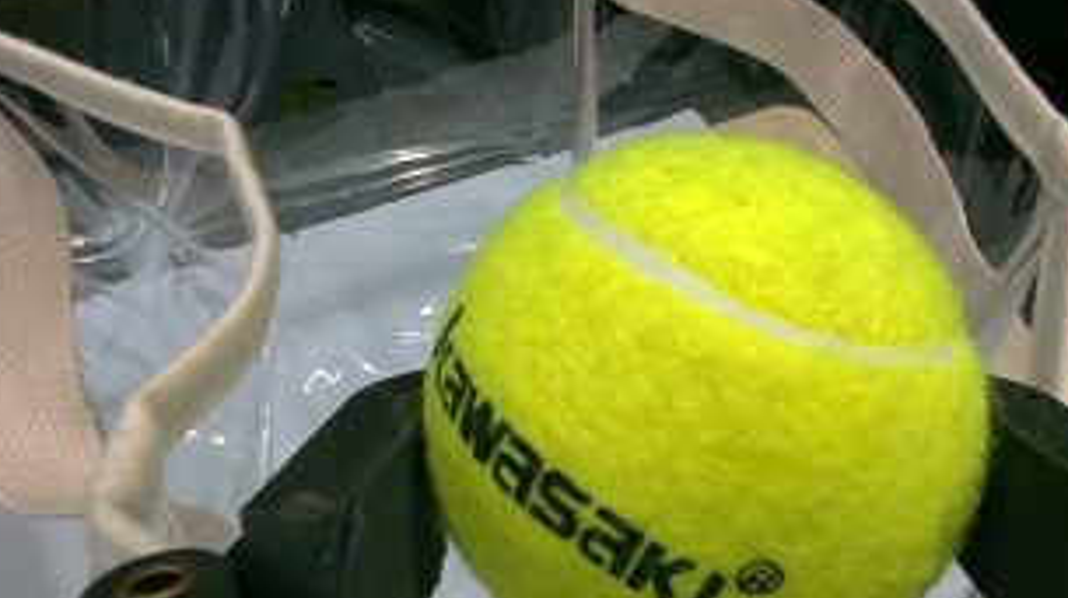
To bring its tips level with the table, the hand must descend 20.3 cm.
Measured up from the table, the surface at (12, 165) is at 15.3 cm.
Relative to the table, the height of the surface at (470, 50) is 10.8 cm.
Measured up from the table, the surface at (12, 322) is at 14.0 cm.
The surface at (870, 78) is 16.6 cm above the table.
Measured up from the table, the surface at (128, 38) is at 15.9 cm.
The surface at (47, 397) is 13.3 cm above the table.
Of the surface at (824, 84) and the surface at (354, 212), the surface at (354, 212) is lower.
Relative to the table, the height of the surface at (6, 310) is 14.1 cm.
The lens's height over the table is 30.0 cm.
